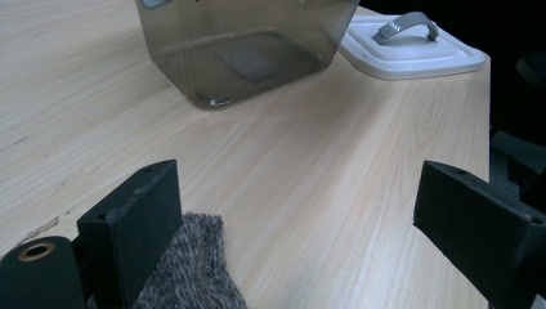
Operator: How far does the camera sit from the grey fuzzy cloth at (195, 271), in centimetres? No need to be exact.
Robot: 15 centimetres.
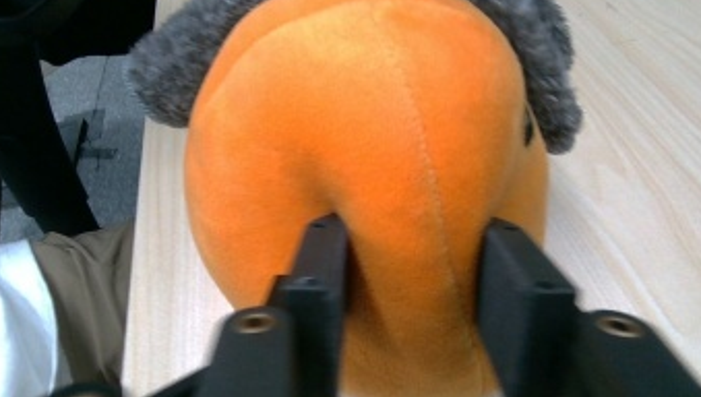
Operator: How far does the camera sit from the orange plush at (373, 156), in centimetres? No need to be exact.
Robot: 9 centimetres.
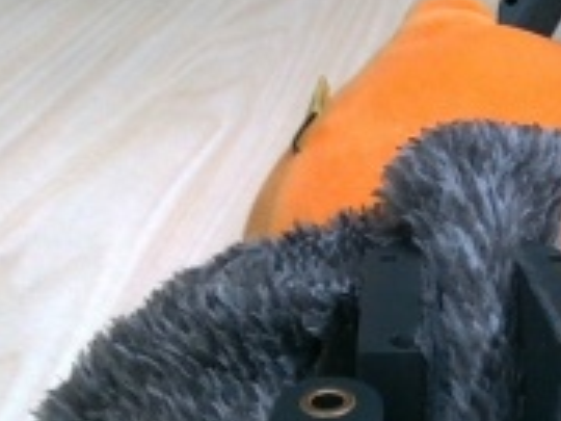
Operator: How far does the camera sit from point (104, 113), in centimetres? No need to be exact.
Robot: 28 centimetres.
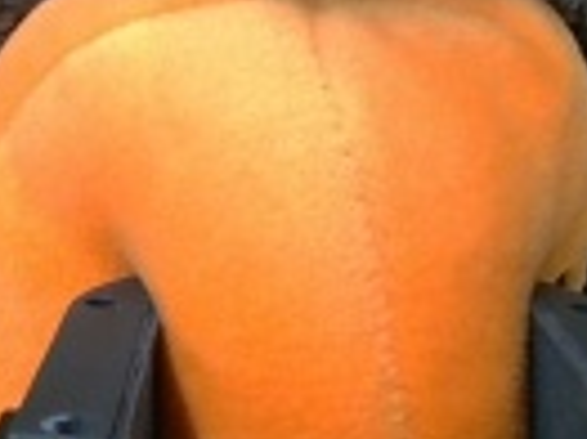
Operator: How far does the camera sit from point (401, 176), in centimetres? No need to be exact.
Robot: 9 centimetres.
